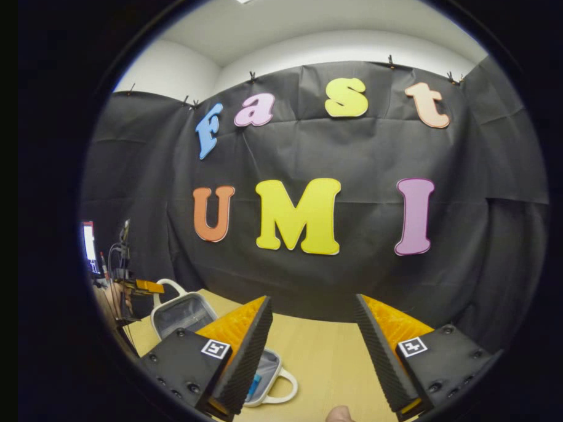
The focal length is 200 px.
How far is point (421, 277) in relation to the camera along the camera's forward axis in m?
0.589

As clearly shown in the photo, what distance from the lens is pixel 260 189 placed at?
846 mm

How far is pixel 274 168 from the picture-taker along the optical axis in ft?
2.714

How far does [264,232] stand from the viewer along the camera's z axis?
2.711 feet

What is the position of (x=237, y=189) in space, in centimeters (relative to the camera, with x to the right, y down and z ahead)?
(-20.2, -11.4, 91.6)

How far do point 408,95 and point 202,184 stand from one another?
44.64 inches

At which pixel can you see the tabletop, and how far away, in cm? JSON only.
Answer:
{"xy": [319, 366], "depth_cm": 45.0}

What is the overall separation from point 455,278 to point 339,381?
62.8 cm

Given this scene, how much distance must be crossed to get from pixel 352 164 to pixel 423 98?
1.718 feet

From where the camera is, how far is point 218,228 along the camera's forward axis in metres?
0.957

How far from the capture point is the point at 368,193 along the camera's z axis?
2.180 ft

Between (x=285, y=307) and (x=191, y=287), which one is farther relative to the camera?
(x=191, y=287)

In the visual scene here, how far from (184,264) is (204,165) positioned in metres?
0.672

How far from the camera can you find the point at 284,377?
0.401 meters

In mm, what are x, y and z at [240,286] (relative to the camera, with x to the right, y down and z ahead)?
(-207, 405, 903)

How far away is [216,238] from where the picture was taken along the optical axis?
0.966 meters

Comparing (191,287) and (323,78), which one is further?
(191,287)

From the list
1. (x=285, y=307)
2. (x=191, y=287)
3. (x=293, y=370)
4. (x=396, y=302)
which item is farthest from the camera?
(x=191, y=287)

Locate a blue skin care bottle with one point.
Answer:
(255, 384)
